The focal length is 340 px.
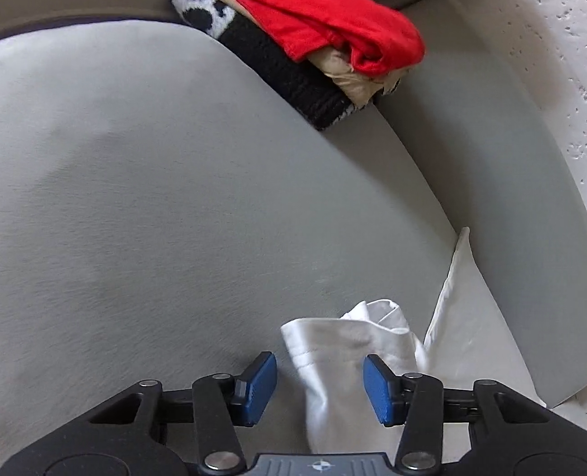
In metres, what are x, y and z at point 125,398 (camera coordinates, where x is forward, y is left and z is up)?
(0.082, 0.050, -0.044)

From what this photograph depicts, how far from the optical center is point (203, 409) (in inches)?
3.10

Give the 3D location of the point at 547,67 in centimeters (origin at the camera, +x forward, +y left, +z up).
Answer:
(47.5, -49.3, 37.4)

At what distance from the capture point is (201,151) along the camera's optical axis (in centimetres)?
20.5

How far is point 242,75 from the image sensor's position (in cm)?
28.9

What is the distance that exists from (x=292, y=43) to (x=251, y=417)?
0.32 metres

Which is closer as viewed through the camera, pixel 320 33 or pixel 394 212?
pixel 320 33

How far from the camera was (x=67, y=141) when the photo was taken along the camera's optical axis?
140mm

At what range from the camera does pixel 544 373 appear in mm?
516

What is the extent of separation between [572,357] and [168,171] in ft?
2.53

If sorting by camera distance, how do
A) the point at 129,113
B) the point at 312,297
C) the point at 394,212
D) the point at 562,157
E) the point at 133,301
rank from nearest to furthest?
the point at 133,301, the point at 129,113, the point at 312,297, the point at 394,212, the point at 562,157

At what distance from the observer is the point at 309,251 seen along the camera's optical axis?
0.772ft

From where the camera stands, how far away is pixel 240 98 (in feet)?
0.88

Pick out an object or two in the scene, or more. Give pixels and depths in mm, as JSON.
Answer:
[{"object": "grey sofa seat", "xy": [136, 191], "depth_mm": 159}, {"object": "sofa backrest", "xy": [512, 218], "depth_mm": 500}]

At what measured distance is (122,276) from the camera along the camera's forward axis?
0.437 ft

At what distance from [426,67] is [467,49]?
3.59 inches

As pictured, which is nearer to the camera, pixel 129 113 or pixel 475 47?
pixel 129 113

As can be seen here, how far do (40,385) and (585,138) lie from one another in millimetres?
834
